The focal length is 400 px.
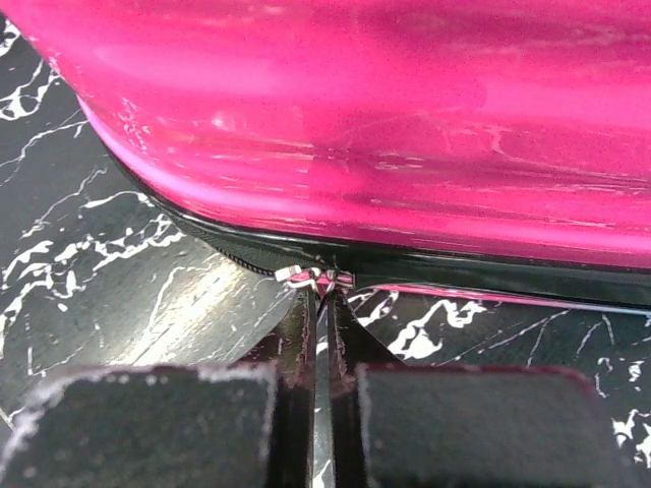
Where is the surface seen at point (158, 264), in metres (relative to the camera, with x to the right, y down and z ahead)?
(-0.111, 0.011, 0.257)

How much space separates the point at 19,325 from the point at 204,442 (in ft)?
0.946

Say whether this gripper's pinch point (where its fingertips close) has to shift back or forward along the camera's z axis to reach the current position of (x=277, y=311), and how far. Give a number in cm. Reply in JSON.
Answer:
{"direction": "forward", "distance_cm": 9.8}

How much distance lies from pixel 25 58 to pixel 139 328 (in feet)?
0.764

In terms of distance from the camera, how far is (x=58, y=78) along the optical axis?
11.71 inches

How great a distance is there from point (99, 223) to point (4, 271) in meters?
0.067

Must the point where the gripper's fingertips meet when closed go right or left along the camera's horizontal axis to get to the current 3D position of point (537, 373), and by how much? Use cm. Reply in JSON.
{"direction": "right", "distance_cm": 2.0}

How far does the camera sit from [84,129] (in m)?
0.284

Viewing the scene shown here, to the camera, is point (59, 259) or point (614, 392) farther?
point (59, 259)

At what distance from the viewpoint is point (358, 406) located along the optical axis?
0.038m

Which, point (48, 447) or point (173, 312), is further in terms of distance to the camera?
point (173, 312)

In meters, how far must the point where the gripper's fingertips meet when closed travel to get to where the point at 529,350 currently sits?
0.156

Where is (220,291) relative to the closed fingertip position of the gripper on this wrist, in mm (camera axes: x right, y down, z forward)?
(-67, 8, 102)

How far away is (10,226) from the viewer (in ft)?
0.873

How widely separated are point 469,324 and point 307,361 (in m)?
0.182

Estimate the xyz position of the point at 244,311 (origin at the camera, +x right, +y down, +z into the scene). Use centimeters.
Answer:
(-5.3, 3.9, 24.8)

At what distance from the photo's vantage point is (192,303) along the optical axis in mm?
250

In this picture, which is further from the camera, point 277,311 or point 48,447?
point 277,311

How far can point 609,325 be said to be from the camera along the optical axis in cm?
24.0

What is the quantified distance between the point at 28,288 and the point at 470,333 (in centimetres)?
28.1

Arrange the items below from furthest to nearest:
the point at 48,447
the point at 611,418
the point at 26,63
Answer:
the point at 26,63, the point at 611,418, the point at 48,447

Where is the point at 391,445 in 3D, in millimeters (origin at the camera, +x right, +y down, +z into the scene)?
(5, 15, 31)

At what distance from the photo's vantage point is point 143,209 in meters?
0.267

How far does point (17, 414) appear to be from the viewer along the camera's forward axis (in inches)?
9.25

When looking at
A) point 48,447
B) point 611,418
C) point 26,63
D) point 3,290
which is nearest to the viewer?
point 48,447

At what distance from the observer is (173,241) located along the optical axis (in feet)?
0.855
